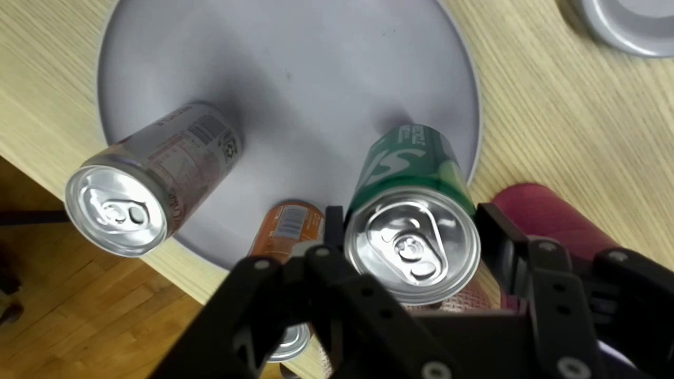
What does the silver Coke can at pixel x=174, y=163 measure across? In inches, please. approx. 2.0 in
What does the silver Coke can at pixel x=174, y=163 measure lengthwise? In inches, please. approx. 4.2 in
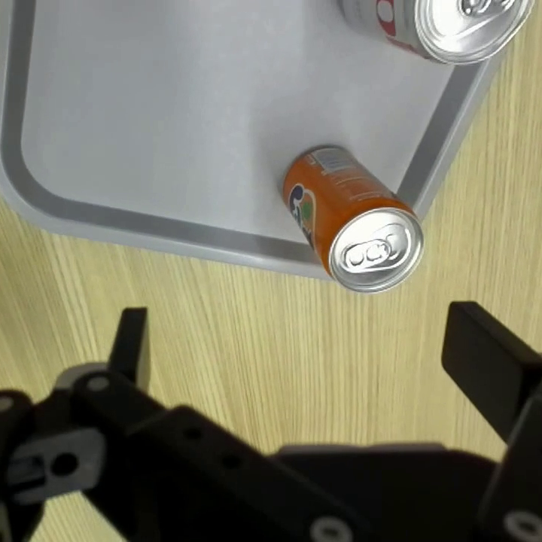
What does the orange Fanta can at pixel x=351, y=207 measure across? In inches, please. approx. 2.1 in
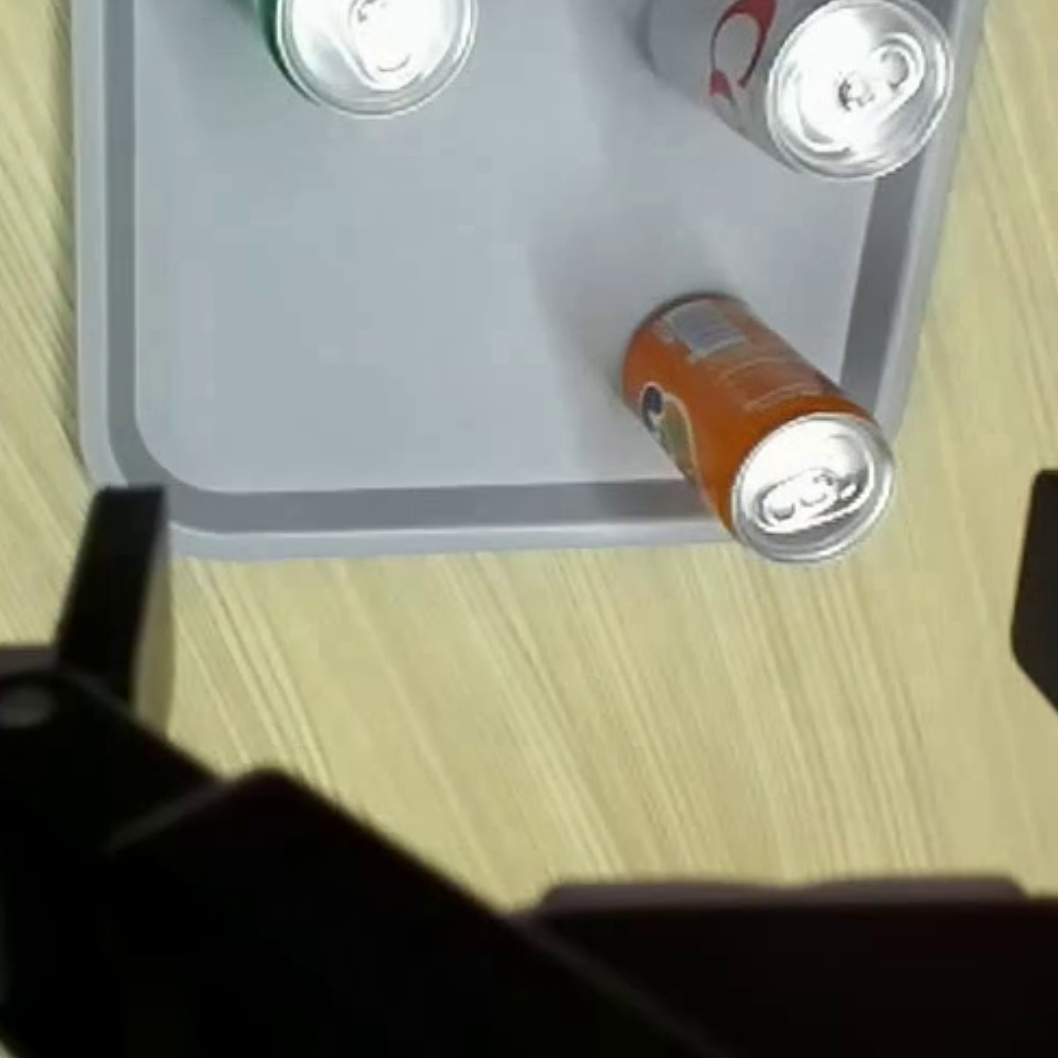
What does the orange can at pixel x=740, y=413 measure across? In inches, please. approx. 2.2 in
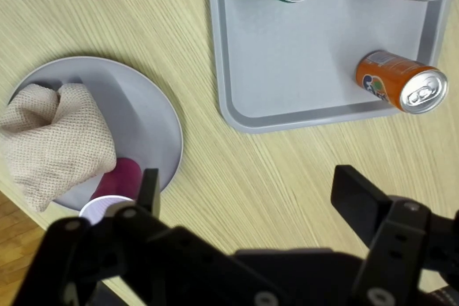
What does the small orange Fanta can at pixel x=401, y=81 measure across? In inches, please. approx. 2.4 in
